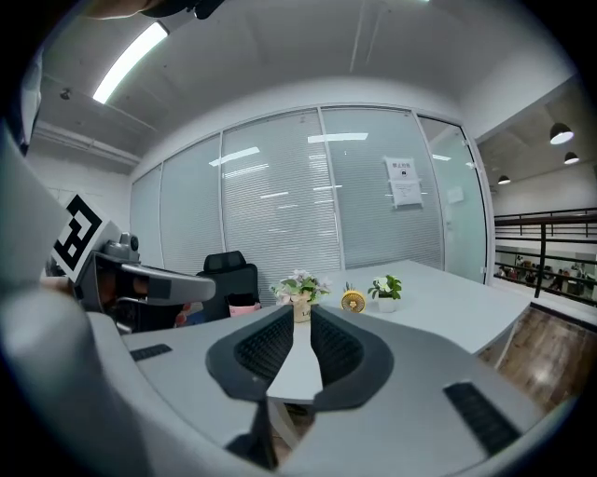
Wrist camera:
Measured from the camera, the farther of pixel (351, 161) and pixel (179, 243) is pixel (179, 243).
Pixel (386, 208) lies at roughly 43.7 inches from the camera.
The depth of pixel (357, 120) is 43.7 inches.
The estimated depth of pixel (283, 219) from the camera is 47.7 inches.
